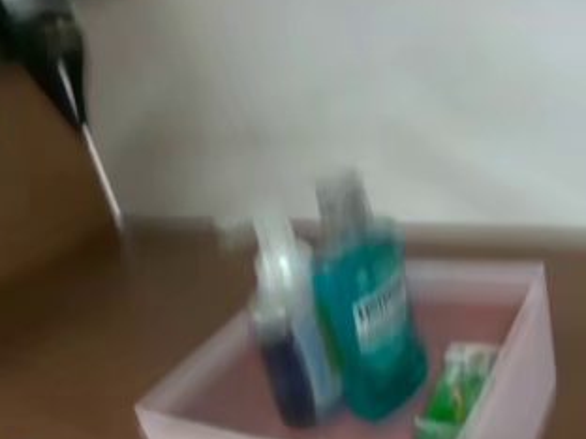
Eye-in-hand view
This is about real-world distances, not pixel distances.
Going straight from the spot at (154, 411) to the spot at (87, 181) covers 32.3 inches.
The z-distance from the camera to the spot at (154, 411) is 14.3 inches.
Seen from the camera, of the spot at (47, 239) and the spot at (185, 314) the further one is the spot at (47, 239).
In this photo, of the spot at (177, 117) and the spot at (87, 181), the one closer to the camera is the spot at (177, 117).
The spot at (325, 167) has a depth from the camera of 32.0 inches.
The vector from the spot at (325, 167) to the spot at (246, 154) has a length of 5.5 inches.
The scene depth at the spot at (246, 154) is 35.4 inches.
